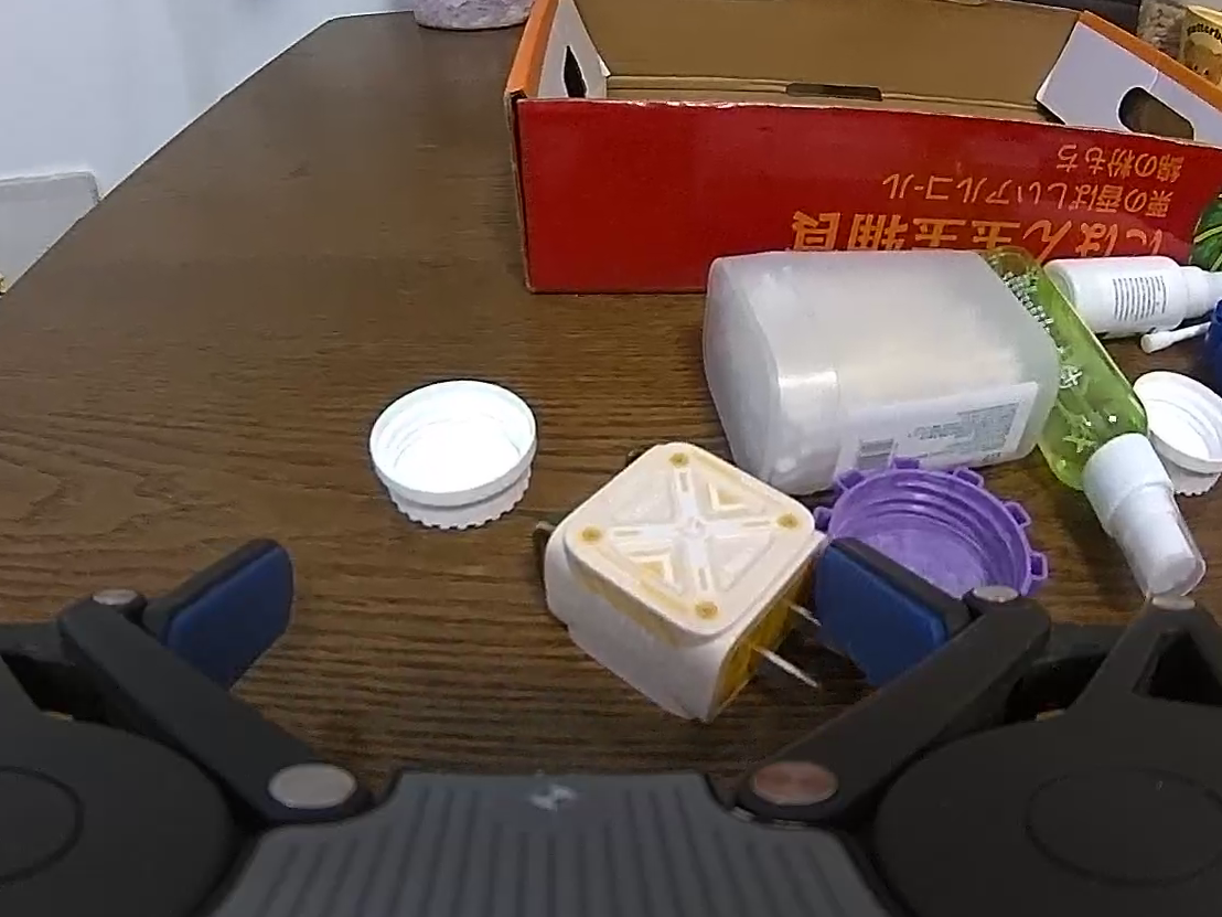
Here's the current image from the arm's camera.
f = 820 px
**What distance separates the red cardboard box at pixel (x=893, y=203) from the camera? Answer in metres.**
The camera is 0.252 metres from the red cardboard box at pixel (x=893, y=203).

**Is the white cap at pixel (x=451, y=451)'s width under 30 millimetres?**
no

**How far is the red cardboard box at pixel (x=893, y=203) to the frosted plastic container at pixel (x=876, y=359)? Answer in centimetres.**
About 9.0 centimetres apart.

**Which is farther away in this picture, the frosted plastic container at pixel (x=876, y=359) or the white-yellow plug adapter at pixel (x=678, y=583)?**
Probably the frosted plastic container.

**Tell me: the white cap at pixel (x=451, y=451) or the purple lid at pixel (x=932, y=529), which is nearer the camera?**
The purple lid.

